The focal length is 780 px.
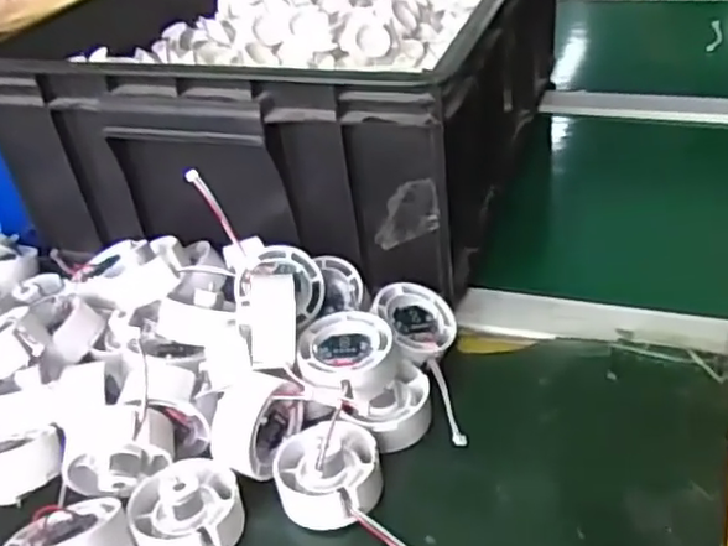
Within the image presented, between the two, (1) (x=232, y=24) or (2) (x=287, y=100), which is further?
(1) (x=232, y=24)

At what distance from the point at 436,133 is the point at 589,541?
23.5 centimetres

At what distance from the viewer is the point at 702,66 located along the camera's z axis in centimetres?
131.0

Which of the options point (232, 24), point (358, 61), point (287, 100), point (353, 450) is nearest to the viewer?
point (353, 450)

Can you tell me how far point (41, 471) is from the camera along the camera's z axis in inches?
17.56

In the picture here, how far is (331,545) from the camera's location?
0.42 metres

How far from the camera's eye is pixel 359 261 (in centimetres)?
52.6

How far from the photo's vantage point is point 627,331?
1.607 ft

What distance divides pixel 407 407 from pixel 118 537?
0.16 m

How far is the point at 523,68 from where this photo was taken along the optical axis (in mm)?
723

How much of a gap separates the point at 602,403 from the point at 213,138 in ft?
0.95

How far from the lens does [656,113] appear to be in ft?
2.45

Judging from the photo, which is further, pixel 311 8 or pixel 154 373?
pixel 311 8

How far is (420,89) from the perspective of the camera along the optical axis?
44.5cm

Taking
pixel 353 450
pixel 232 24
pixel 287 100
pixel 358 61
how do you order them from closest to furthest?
pixel 353 450 → pixel 287 100 → pixel 358 61 → pixel 232 24

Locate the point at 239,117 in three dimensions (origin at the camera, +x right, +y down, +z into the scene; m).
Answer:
(-0.075, -0.095, 0.483)

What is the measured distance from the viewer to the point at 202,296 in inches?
20.19

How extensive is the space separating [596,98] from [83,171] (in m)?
0.49

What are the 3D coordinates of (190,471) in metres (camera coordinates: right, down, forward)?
(-0.090, 0.103, 0.418)

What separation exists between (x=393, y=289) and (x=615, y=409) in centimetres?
15.3

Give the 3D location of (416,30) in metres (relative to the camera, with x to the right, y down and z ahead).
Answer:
(0.044, -0.198, 0.633)

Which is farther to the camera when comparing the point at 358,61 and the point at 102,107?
the point at 358,61

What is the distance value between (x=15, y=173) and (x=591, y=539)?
474 millimetres
